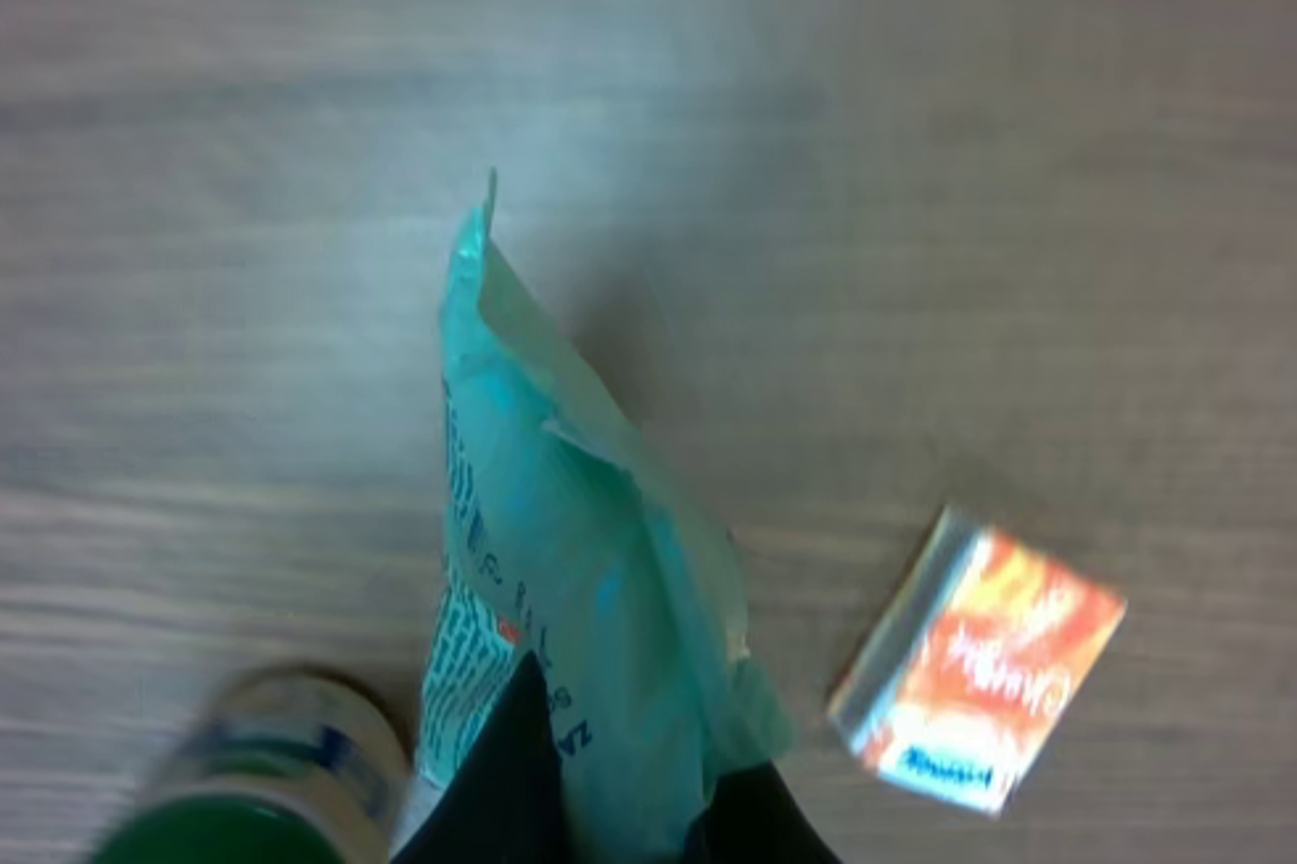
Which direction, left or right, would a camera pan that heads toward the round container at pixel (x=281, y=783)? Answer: Left
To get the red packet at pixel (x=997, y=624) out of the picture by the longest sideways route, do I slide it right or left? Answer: Left
